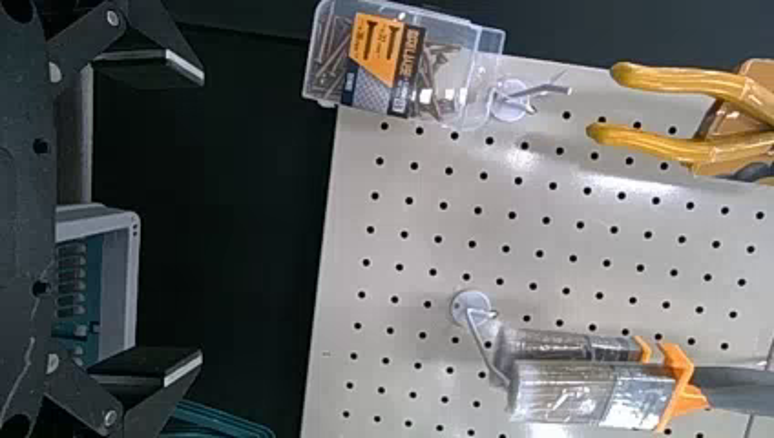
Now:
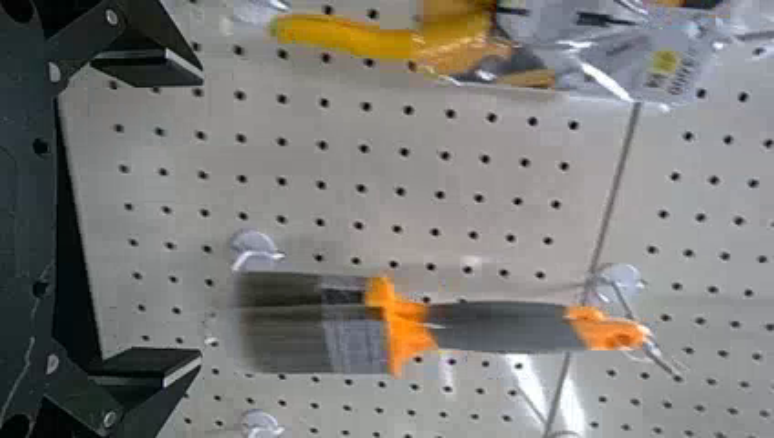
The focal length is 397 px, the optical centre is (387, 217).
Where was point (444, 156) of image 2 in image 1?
[647, 235]
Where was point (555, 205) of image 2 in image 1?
[740, 283]
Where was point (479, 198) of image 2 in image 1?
[674, 272]
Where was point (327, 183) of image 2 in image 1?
[545, 252]
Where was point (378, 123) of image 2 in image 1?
[595, 204]
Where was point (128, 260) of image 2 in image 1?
[351, 311]
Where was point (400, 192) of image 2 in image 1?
[606, 264]
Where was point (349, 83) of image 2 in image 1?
[576, 171]
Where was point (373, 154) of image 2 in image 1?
[588, 230]
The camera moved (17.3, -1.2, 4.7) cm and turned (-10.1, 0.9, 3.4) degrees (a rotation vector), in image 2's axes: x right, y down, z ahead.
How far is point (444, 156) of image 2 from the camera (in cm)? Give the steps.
In image 1: (647, 235)
Lens distortion: small
Corrected for the turn = (647, 235) rotated by (10.1, -0.9, -3.4) degrees = (639, 150)
Shift in x = 639 - 444 = 195 px
Pixels from centre = 639 - 387 = 252 px
Depth = (focal length × move right - pixels from centre × move ahead) / shift = (397 × 17.3 - 252 × 4.7) / 195 = (6868.1 - 1184.4) / 195 = 5683.7 / 195 = 29.1 cm
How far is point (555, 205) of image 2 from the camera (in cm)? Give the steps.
In image 1: (740, 283)
Lens distortion: small
Corrected for the turn = (740, 283) rotated by (10.1, -0.9, -3.4) degrees = (727, 192)
Shift in x = 727 - 555 = 172 px
Pixels from centre = 727 - 387 = 340 px
Depth = (focal length × move right - pixels from centre × move ahead) / shift = (397 × 17.3 - 340 × 4.7) / 172 = (6868.1 - 1598) / 172 = 5270.1 / 172 = 30.6 cm
